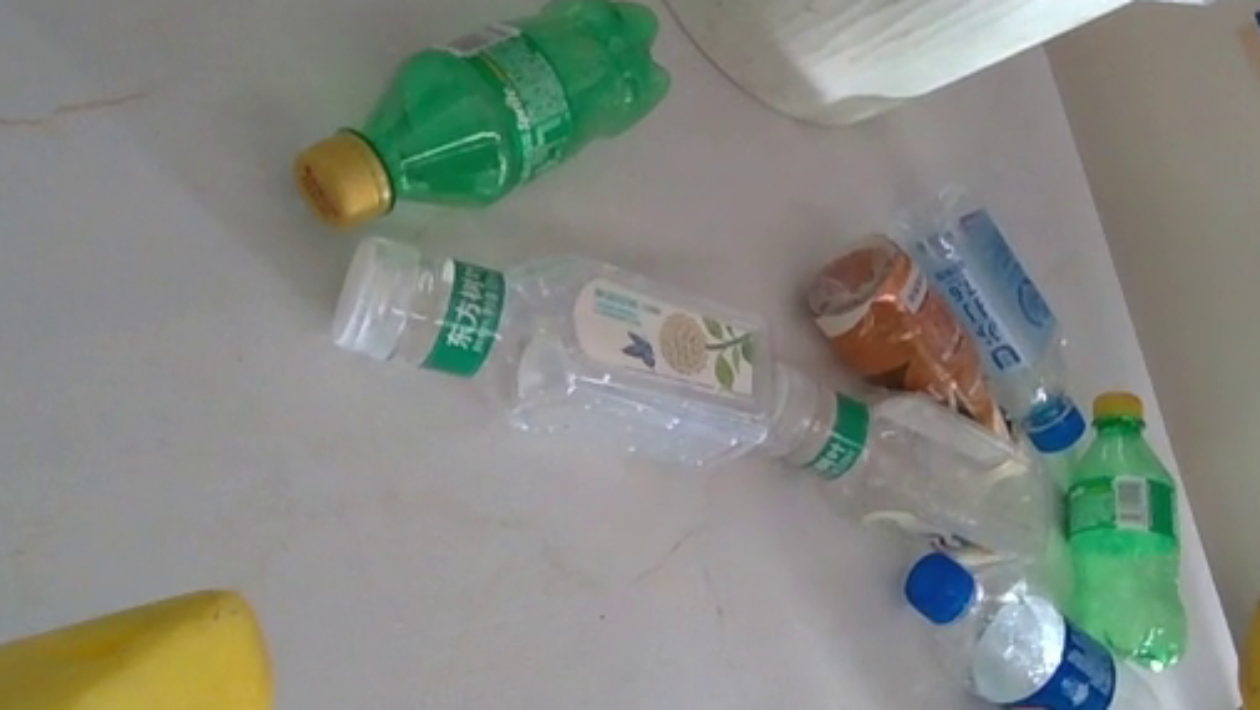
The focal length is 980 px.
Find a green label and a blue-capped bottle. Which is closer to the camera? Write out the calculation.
Green label: pixel (466, 340), depth ≈ 33.6 cm
Blue-capped bottle: pixel (1009, 643), depth ≈ 47.2 cm
Depths: 33.6 < 47.2
Closer to the camera: green label
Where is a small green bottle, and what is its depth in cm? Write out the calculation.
Pixel: (494, 108)
Endpoints: (455, 44), (511, 190)
Apparent size = √((511 - 455)² + (190 - 44)²) = 156 px
Real size ≈ 5.6 cm
Depth = focal length · real size / apparent size = 980 · 5.6 / 156 = 35.2 cm
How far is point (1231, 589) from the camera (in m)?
0.762
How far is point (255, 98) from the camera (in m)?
0.351
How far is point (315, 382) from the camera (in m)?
0.337
